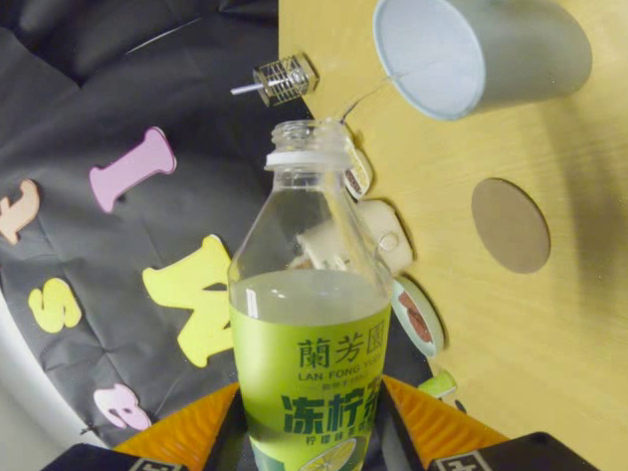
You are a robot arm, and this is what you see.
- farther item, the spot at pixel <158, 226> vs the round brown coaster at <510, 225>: The spot at pixel <158, 226>.
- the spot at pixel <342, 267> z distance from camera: 10.2 centimetres.
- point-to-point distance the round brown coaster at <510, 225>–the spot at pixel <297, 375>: 27.2 centimetres.
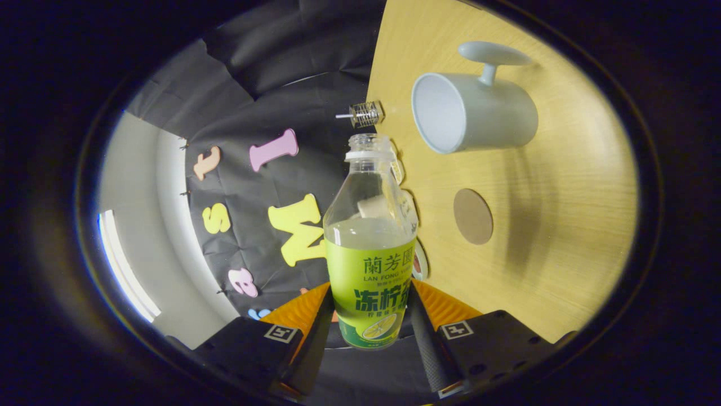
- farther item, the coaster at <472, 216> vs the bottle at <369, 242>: The coaster.
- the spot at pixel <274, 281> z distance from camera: 85.2 centimetres.
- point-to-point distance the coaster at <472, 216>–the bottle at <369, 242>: 24.0 centimetres.
